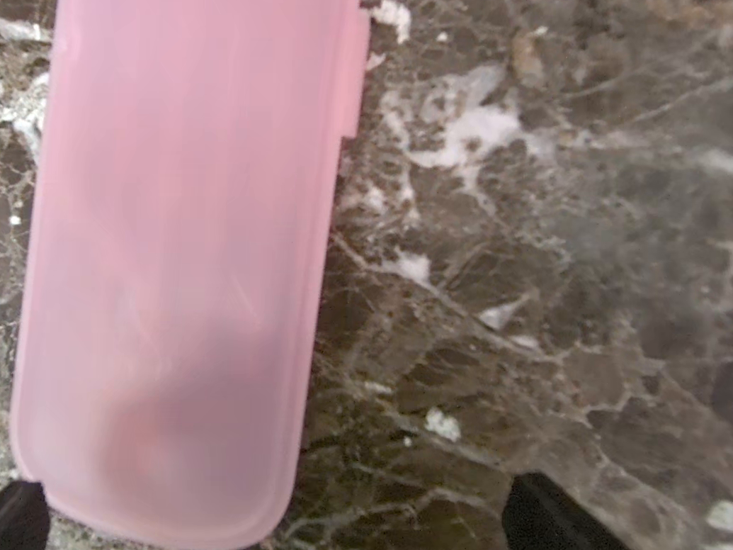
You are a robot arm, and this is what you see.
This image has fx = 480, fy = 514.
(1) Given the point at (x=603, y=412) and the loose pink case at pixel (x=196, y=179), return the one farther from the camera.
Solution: The point at (x=603, y=412)
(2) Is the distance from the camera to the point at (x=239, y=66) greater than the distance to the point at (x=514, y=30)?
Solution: No
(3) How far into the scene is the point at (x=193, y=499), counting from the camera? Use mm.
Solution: About 110 millimeters
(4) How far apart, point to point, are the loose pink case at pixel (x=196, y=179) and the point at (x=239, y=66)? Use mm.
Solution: About 26 millimeters
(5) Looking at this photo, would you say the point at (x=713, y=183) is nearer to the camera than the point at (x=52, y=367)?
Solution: No
